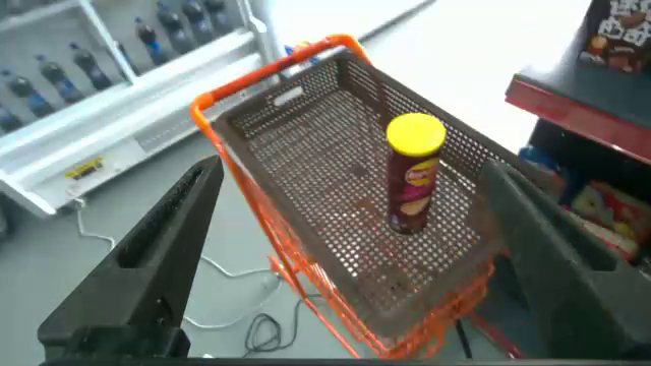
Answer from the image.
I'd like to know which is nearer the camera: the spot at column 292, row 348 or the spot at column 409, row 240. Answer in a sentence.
Comparing the spot at column 292, row 348 with the spot at column 409, row 240, the nearer to the camera is the spot at column 409, row 240.
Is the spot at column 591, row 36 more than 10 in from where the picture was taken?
yes
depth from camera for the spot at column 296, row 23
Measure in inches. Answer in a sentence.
The spot at column 296, row 23 lies at roughly 68.0 in from the camera.
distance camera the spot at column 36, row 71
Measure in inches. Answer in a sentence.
The depth of the spot at column 36, row 71 is 54.9 in.
